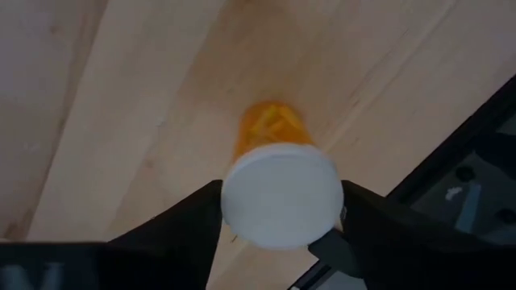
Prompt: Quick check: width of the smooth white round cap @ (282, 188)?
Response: Around 4.3 centimetres.

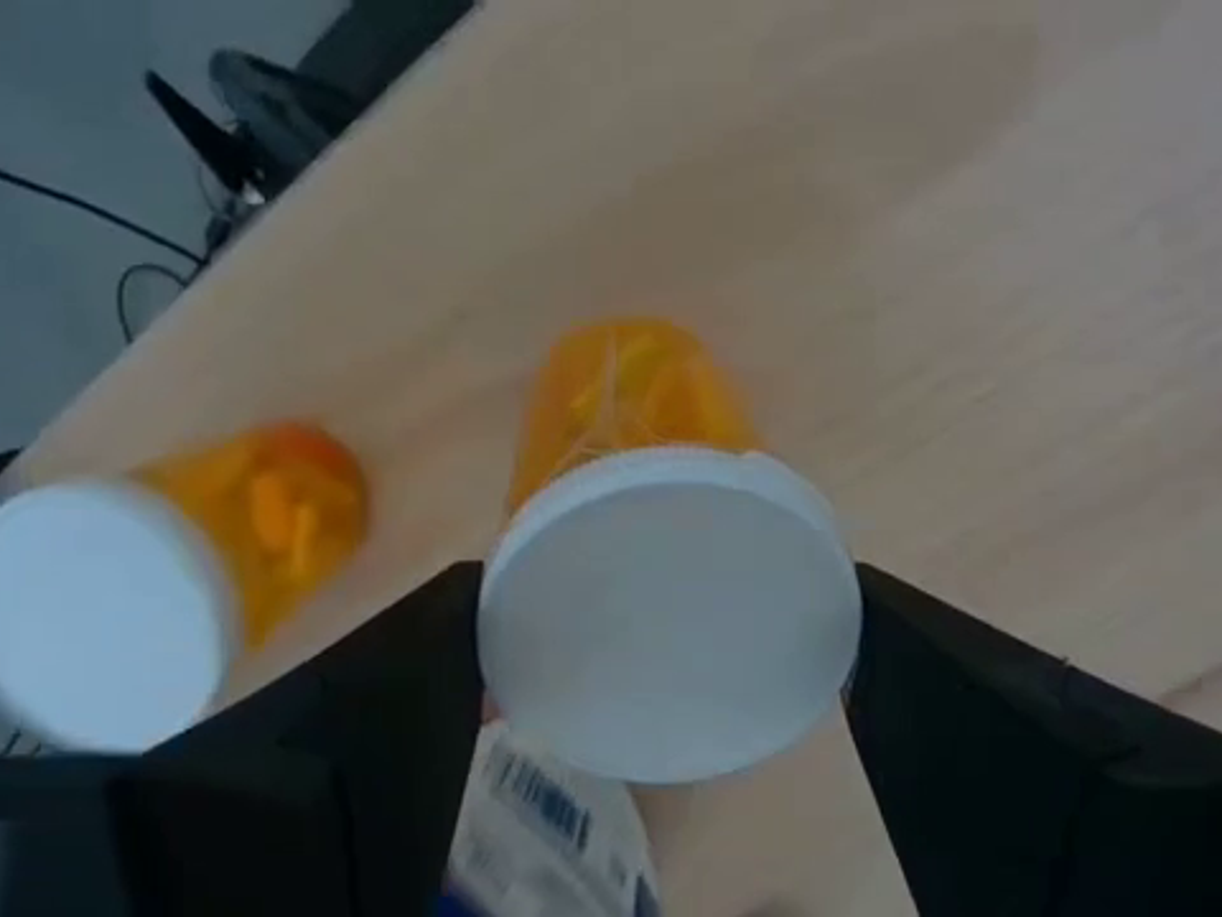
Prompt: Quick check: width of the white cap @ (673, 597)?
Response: Around 4.2 centimetres.

